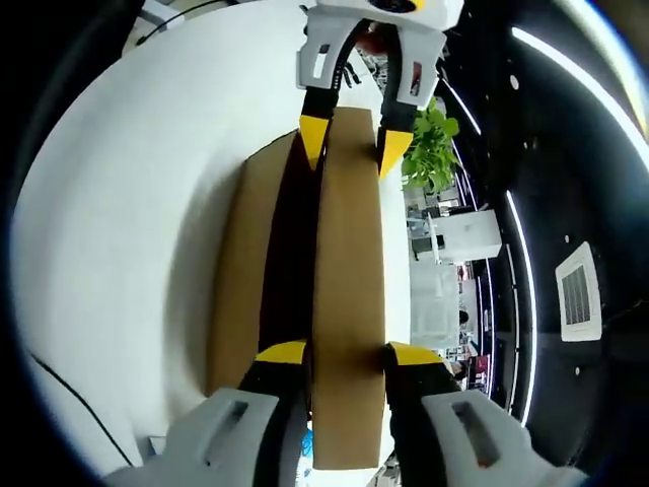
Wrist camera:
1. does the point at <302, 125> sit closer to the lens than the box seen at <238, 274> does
yep
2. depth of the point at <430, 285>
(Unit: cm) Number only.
102.2
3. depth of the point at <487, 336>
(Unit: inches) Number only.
169.2
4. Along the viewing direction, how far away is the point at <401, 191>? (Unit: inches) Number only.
45.8
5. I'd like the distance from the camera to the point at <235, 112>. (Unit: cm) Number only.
23.5
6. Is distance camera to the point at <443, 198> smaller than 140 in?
nope
